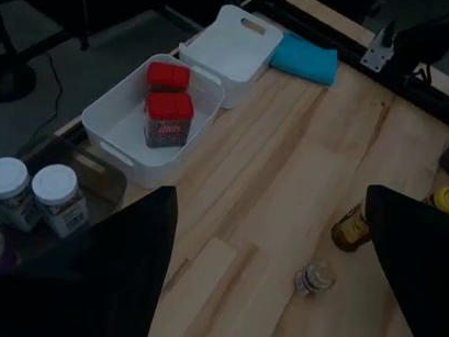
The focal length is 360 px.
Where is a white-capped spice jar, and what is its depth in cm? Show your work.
Location: (60, 200)
Endpoints: (40, 209), (79, 190)
Size in pixels = sqrt((79 - 40)^2 + (209 - 190)^2) = 43 px
Real size: about 4.6 cm
Distance = focal length * real size / size in pixels = 360 * 4.6 / 43 = 38.5 cm
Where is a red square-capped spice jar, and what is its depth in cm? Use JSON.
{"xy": [168, 105], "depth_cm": 52.2}
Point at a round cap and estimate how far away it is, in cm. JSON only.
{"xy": [4, 172], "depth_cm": 38.0}
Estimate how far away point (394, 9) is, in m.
2.796
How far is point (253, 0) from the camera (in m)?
0.876
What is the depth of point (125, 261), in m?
0.070
